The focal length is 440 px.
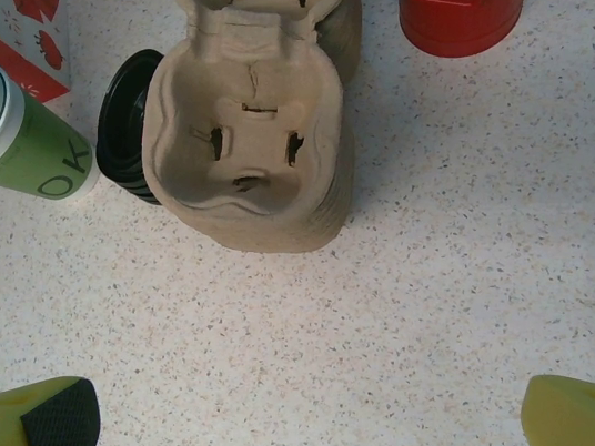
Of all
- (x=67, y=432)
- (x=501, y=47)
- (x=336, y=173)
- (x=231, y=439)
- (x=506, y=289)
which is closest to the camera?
(x=67, y=432)

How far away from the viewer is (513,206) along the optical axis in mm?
293

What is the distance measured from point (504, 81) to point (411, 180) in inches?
3.93

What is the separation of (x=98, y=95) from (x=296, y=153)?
0.911 ft

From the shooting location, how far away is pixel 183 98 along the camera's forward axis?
245mm

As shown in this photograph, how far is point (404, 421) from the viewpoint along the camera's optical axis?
0.276 m

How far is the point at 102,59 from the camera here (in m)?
0.444

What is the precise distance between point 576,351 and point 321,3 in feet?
0.831

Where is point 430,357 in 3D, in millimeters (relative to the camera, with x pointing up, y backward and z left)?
(-89, -282, -87)

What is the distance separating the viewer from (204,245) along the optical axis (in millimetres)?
353

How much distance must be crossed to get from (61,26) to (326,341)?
0.428m

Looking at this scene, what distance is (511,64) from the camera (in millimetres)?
320

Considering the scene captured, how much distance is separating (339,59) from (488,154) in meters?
0.126

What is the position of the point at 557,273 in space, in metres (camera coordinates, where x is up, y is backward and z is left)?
(-0.032, -0.274, -0.167)

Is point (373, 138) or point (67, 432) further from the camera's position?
point (373, 138)

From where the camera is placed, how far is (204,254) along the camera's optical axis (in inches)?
13.80

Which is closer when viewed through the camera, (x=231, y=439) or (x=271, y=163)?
(x=271, y=163)

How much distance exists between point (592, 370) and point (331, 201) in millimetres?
188

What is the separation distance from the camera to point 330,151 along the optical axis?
222mm

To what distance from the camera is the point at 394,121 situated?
33.5 cm

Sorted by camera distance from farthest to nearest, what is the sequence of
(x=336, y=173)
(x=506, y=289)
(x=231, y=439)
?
(x=231, y=439) → (x=506, y=289) → (x=336, y=173)

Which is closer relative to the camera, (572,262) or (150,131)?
(150,131)

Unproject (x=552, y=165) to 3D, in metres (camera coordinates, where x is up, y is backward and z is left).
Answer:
(0.039, -0.293, -0.173)
